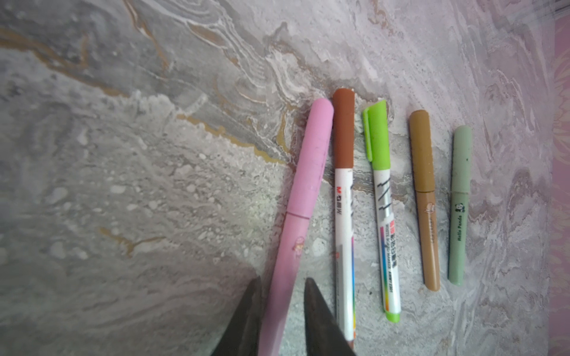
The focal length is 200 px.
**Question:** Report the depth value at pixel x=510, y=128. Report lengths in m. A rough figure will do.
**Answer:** Around 0.27 m.

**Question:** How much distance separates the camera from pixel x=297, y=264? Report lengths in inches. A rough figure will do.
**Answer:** Around 4 in.

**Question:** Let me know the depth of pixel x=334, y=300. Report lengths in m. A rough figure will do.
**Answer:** Around 0.12 m.

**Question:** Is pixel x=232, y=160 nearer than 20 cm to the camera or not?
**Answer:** Yes.

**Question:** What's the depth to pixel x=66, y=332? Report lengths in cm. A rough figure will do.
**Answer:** Around 7 cm.

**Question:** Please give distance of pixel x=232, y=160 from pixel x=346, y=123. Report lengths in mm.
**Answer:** Around 66 mm.

